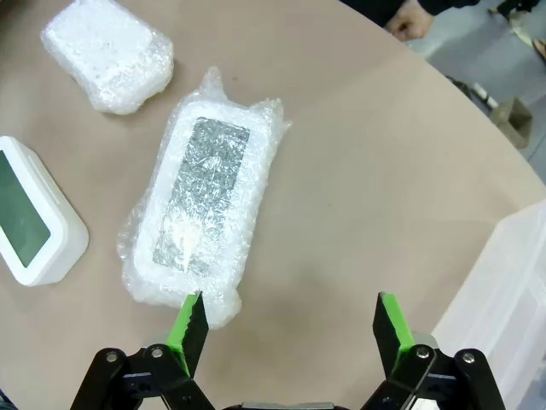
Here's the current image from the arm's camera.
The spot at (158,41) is 4.9 centimeters above the table.
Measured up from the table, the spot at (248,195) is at 5.2 centimeters.
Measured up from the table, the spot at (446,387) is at 17.2 centimeters.
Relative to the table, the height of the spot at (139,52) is 5.1 centimeters.
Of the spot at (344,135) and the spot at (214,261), the spot at (344,135) is lower.
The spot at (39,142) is 0.0 centimeters above the table.
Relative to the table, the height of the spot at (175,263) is 5.2 centimeters.
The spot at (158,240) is 5.2 centimeters above the table.
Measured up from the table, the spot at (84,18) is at 5.2 centimeters.
